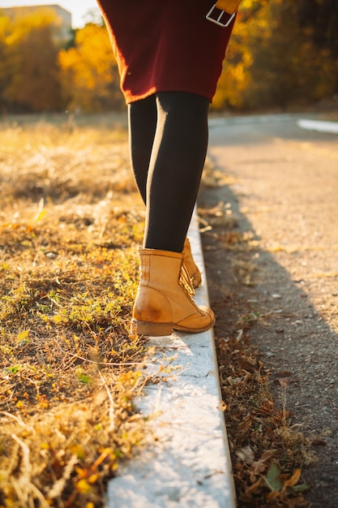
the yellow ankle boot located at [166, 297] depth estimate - 137 centimeters
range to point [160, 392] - 123 centimeters
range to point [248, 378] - 141 centimeters
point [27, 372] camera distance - 128 centimeters
